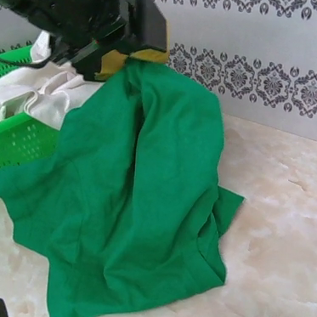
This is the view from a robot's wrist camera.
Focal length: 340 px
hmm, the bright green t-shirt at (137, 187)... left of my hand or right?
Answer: left
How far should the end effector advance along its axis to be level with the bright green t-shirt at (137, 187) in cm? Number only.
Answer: 22.3
